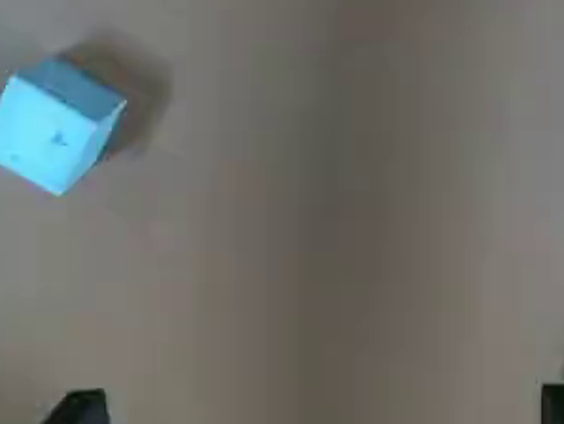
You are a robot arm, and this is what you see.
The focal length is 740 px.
distance from camera to the blue foam block at [48, 127] ... 47.5 cm
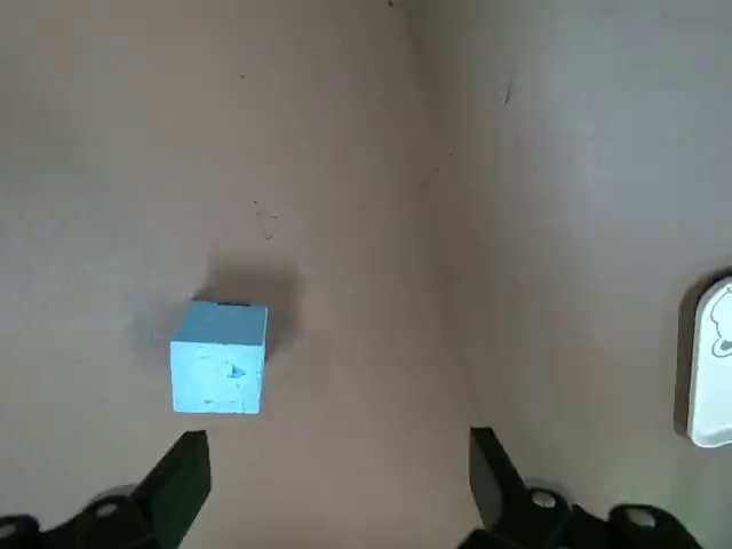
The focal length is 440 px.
distance from camera to the point at [111, 416] ... 38.0 cm
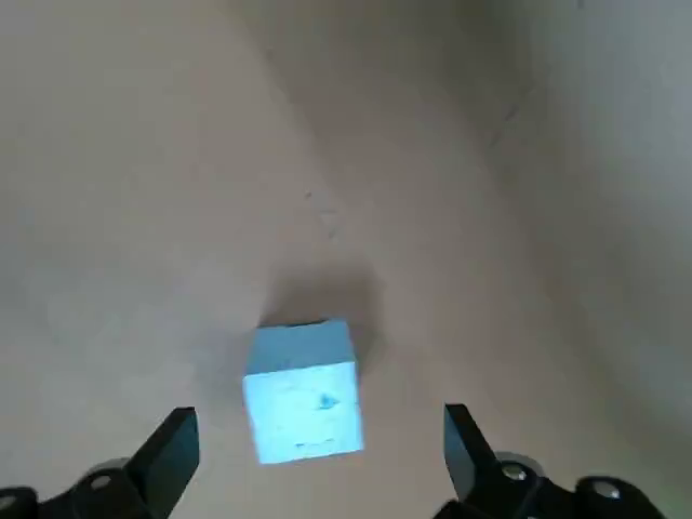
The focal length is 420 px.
distance from camera to the block at [303, 388] ... 23.4 cm
